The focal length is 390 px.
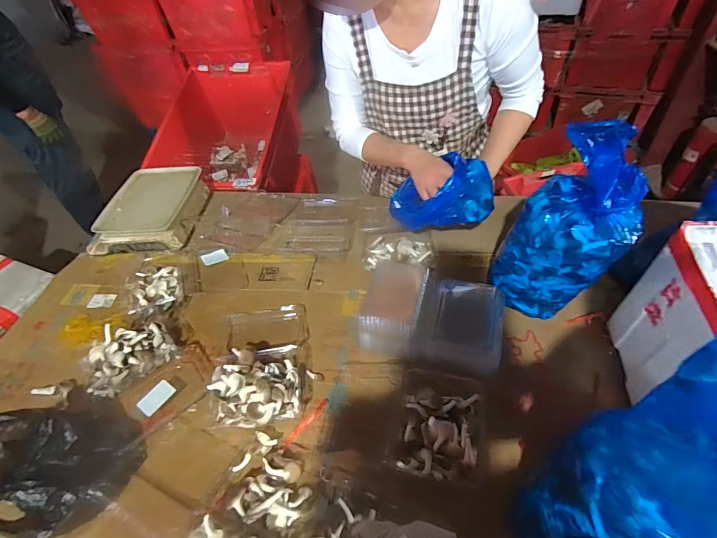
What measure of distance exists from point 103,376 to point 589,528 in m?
0.799

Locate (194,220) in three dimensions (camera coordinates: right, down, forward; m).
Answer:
(-0.455, -0.136, 1.070)

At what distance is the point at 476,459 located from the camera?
56.9 cm

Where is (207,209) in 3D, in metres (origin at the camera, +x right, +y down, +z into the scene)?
(-0.445, -0.174, 1.132)

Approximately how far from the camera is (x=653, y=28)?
1763 millimetres

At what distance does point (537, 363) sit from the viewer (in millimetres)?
704

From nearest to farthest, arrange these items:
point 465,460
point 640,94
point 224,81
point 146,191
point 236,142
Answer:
point 465,460, point 146,191, point 224,81, point 236,142, point 640,94

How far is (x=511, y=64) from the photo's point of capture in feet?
2.519

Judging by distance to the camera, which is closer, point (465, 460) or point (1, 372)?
point (465, 460)

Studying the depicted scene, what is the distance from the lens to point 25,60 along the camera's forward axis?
159.9 centimetres

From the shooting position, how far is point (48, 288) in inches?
37.88

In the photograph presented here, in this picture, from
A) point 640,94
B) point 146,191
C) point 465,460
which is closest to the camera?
point 465,460

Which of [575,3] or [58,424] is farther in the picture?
[575,3]

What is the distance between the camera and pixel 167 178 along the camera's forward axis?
1.089 meters

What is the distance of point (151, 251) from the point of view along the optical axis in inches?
40.31

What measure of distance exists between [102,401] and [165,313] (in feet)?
0.726

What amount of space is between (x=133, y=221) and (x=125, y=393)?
1.628 feet

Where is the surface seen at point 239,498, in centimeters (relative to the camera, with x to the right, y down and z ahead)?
(-17.6, 34.0, 57.0)

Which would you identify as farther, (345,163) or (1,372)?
(345,163)

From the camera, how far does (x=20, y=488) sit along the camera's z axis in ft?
1.925

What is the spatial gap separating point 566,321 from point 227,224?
859 millimetres

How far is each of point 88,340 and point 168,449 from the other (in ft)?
1.077

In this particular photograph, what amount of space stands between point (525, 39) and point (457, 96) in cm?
15.4
